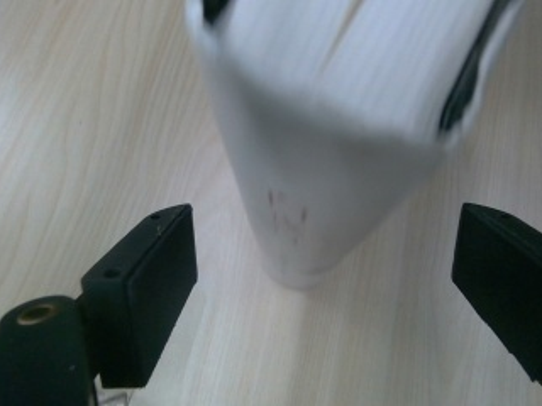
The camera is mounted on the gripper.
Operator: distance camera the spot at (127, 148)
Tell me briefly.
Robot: About 0.281 m.
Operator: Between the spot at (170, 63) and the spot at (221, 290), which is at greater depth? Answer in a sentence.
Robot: The spot at (170, 63) is further.
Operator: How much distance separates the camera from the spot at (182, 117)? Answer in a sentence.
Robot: That's 0.288 m.
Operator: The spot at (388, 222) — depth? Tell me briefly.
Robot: Roughly 0.255 m from the viewpoint.
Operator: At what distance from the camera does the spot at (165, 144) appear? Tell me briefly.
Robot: Around 0.281 m.
